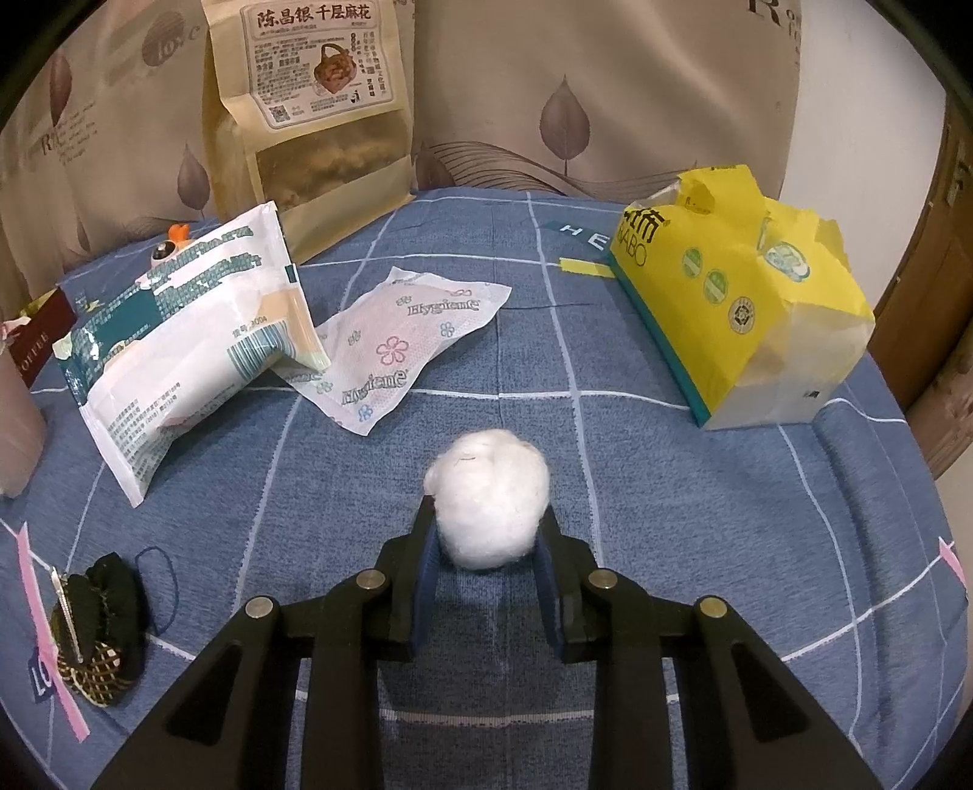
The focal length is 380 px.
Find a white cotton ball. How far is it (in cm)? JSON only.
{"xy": [488, 484], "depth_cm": 10.1}
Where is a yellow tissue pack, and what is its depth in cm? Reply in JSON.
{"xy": [751, 302], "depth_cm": 11.6}
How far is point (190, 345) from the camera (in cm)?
11.6
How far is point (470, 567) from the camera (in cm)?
10.3
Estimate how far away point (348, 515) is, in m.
0.122
